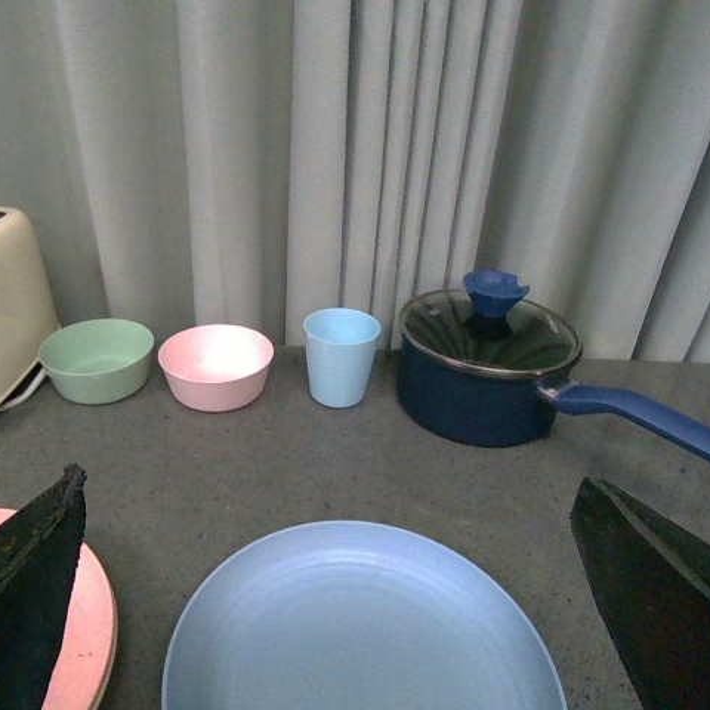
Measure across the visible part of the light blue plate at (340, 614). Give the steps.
Actual size ≈ 20.9 cm
Edge pixels: (182, 615), (525, 615)
Size in the image = 525 - 182 = 343 px
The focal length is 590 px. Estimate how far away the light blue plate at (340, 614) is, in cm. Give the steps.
Depth = focal length · actual size / size in the image = 590 · 20.9 / 343 = 36.0 cm
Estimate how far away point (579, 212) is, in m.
0.602
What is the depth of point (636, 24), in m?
0.511
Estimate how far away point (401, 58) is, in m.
0.519
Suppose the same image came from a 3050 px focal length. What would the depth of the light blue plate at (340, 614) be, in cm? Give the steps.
Depth = focal length · actual size / size in the image = 3050 · 20.9 / 343 = 185.8 cm
